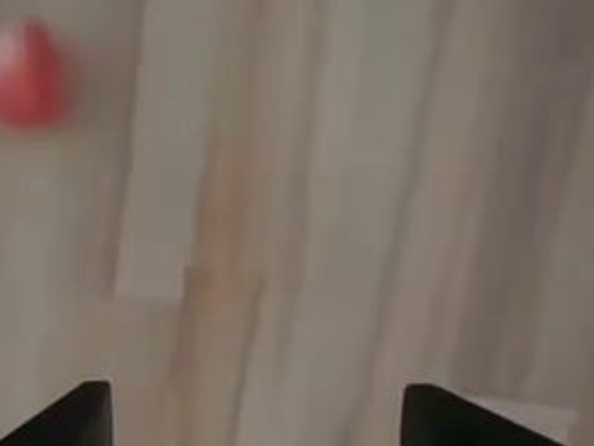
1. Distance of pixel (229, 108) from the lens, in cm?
23.5cm
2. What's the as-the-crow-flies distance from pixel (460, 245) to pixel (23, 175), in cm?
14.4cm
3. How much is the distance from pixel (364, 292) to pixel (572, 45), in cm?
9.9cm
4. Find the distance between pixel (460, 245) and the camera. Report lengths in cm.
24.5cm
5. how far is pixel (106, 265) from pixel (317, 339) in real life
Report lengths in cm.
7.4cm
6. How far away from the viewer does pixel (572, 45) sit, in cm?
24.4cm
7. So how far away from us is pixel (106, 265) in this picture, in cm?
23.4cm
